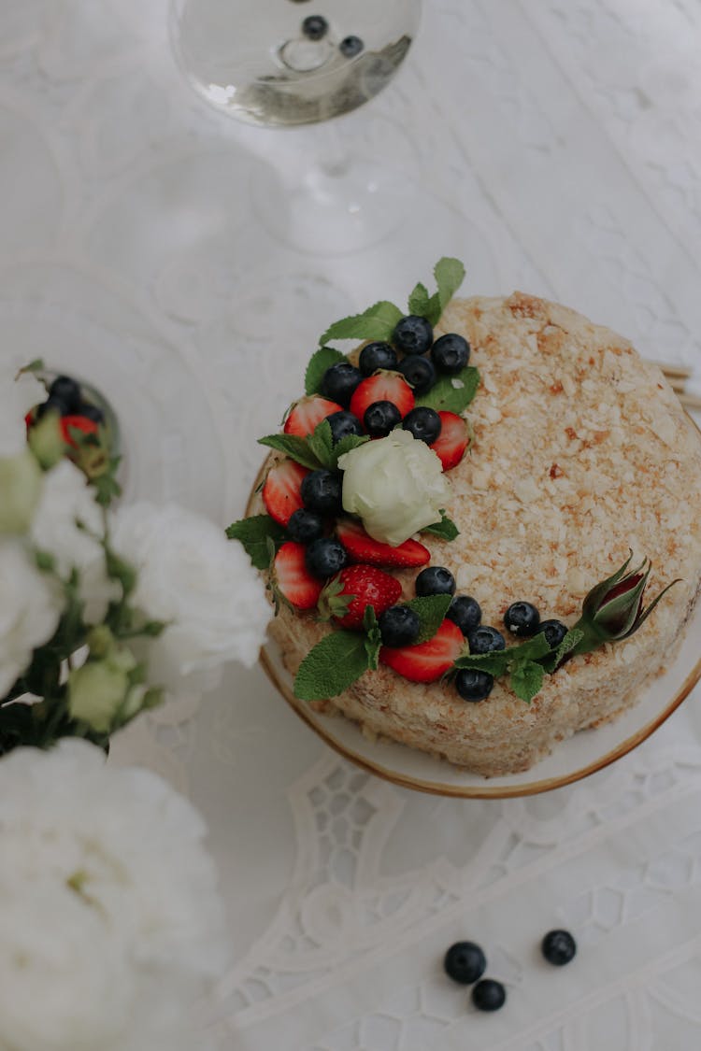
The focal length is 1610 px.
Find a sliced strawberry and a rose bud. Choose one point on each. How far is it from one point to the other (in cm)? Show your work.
Sliced strawberry: pixel (379, 548), depth ≈ 63.1 cm
Rose bud: pixel (616, 606), depth ≈ 61.5 cm
Gap across the image ≈ 9.3 cm
Depth gap = 63.1 - 61.5 = 1.6 cm
Distance = sqrt(gap across the image^2 + depth gap^2) = sqrt(9.3^2 + 1.6^2) = 9.4 cm
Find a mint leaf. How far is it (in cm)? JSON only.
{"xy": [365, 324], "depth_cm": 66.9}
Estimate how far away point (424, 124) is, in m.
0.831
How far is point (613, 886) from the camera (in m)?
0.721
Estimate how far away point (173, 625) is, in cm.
44.5
